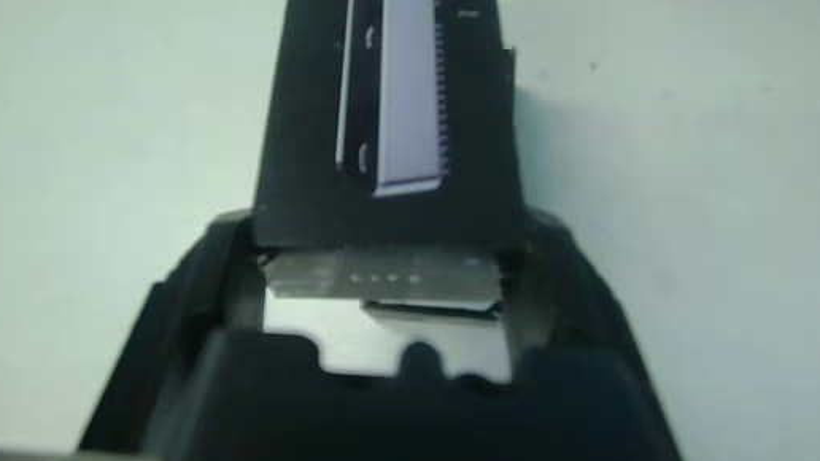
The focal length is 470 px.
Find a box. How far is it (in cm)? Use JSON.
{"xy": [390, 189], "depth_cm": 9.9}
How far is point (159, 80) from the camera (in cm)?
24.0
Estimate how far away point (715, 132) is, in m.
0.175
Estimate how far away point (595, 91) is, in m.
0.190
